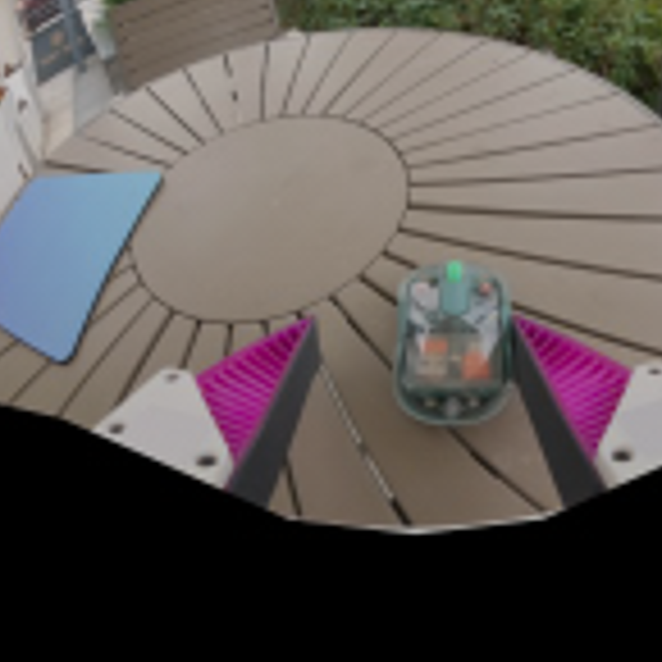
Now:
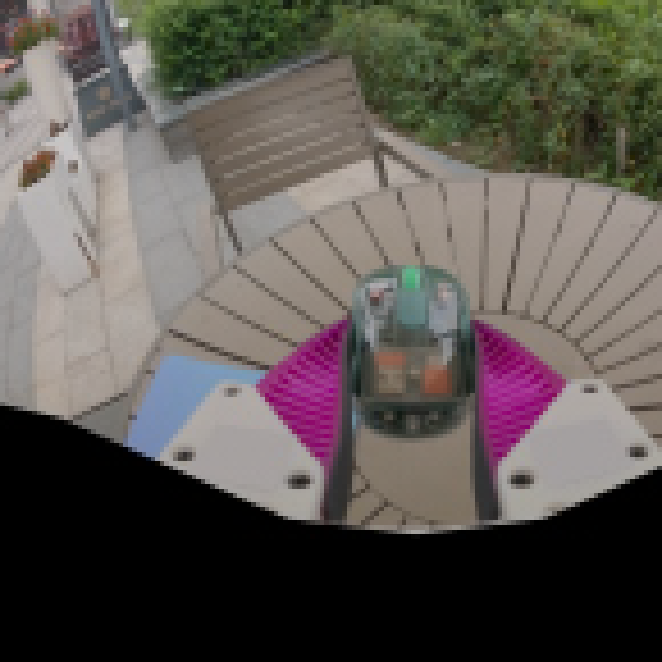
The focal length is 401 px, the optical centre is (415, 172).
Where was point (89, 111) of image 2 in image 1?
[43, 57]
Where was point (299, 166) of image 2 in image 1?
[206, 59]
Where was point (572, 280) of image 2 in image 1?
[409, 94]
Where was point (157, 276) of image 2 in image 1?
hidden
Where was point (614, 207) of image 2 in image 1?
[480, 51]
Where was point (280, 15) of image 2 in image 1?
out of view
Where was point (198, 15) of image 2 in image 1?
out of view
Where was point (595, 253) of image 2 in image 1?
[444, 77]
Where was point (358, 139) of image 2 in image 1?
[265, 35]
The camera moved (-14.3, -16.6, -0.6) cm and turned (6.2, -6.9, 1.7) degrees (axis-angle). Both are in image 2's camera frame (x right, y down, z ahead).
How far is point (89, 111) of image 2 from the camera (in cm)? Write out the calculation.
Same point in image 1: (43, 57)
Lens distortion: too large to triangulate
Depth by eye ≈ 358.5 cm
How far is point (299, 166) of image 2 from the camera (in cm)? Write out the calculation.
Same point in image 1: (206, 59)
Lens distortion: too large to triangulate
Depth by eye ≈ 103.7 cm
